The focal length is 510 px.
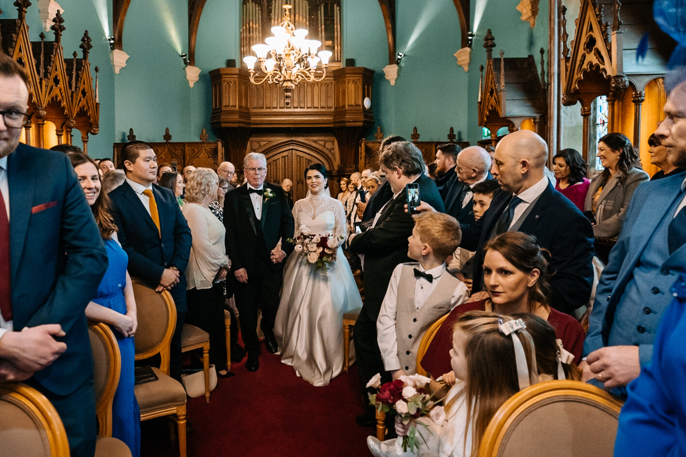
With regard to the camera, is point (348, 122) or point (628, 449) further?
point (348, 122)

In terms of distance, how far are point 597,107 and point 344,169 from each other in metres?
6.80

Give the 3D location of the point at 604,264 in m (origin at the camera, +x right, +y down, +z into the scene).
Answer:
(1.98, 0.26, 4.00)

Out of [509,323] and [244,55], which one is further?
[244,55]

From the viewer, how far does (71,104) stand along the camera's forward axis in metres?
6.48

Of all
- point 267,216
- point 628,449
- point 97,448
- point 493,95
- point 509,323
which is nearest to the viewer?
point 628,449

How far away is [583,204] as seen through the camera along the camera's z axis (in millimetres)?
4633

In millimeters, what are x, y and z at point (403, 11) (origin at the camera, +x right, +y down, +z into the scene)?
(1466, -5310, 12319)

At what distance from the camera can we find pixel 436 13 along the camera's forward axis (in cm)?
1173

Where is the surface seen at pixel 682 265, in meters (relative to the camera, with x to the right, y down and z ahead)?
(0.89, 0.10, 1.41)

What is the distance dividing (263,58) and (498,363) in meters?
8.37

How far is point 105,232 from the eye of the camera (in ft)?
7.81

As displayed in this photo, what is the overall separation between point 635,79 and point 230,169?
4.52m

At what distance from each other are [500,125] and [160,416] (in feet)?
23.1

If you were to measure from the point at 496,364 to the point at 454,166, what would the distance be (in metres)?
3.87

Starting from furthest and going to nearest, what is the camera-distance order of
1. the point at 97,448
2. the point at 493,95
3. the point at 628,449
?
the point at 493,95
the point at 97,448
the point at 628,449

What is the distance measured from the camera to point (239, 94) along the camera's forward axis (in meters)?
12.0

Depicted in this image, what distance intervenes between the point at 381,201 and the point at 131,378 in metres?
2.37

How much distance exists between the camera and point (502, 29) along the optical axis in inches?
361

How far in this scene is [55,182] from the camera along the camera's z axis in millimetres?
1507

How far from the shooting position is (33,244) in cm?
144

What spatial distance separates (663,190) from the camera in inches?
66.2

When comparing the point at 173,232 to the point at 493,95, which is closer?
the point at 173,232
